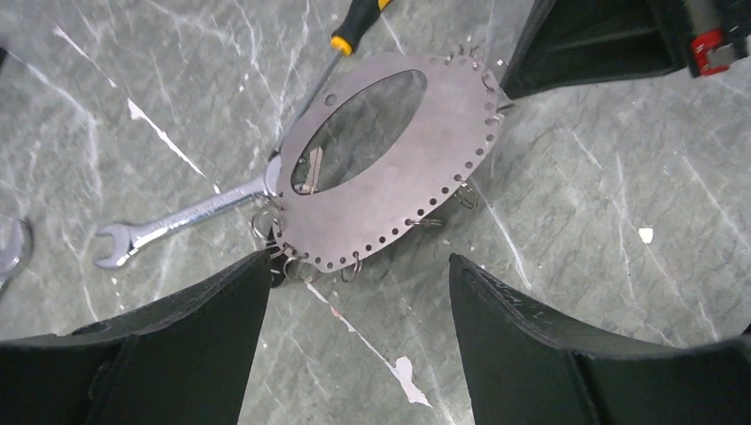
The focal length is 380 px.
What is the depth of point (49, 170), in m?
0.31
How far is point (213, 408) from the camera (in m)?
0.10
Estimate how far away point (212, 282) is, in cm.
10.9
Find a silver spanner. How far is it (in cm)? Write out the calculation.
Pixel: (131, 235)
Edge pixels: (114, 246), (279, 170)
Apparent size = sqrt((279 - 114)^2 + (246 - 170)^2) = 182 px
Actual size: about 13.7 cm
Depth = focal length * actual size / apparent size = 380 * 13.7 / 182 = 28.6 cm
